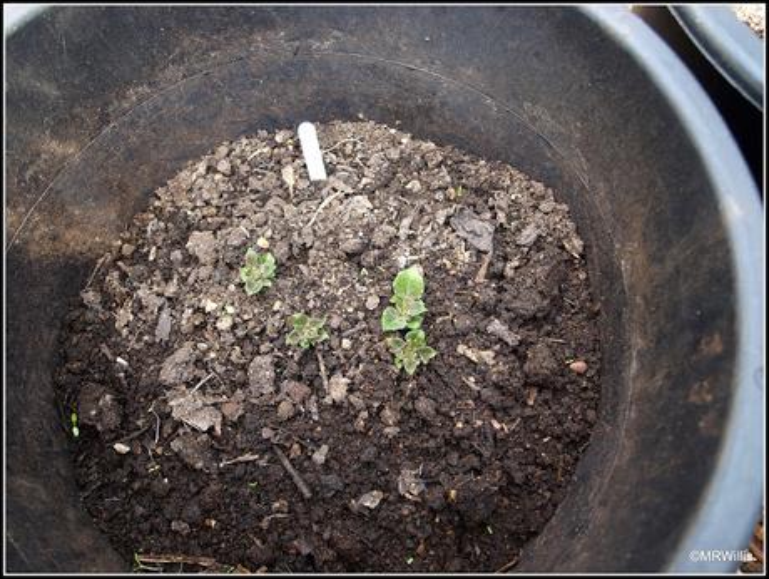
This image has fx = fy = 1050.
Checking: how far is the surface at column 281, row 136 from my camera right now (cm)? Approximately 71.8cm.
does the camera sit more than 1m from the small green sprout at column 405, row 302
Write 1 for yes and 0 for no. 0
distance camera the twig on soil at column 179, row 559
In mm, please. Around 612mm.
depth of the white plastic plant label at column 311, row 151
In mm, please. It's 695mm away.
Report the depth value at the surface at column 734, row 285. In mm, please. Estimated at 505mm.
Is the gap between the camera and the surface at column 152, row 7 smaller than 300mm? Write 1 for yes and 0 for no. 0
